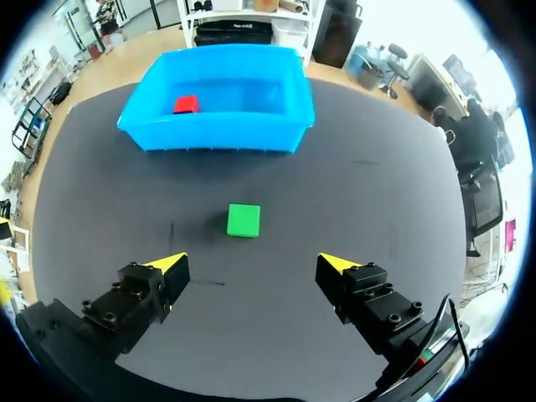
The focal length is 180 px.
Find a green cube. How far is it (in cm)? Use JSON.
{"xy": [244, 219], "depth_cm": 17.0}
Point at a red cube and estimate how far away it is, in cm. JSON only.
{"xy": [186, 104], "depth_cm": 20.7}
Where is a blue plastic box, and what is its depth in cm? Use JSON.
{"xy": [219, 138], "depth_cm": 19.7}
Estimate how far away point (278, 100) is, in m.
0.253
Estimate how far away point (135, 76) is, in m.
1.264
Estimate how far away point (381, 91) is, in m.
1.376
